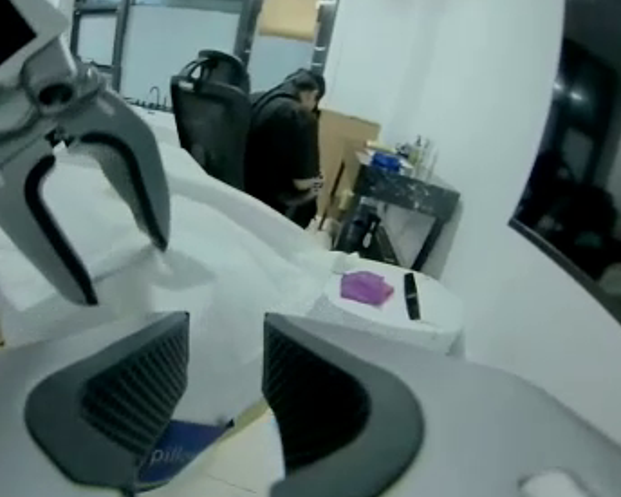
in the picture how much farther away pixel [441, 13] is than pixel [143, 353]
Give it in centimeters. 155 cm
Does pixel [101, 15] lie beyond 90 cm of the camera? yep
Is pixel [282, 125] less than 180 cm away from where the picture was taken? yep
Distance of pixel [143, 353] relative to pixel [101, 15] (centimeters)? 429 cm
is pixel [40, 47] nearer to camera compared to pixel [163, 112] yep
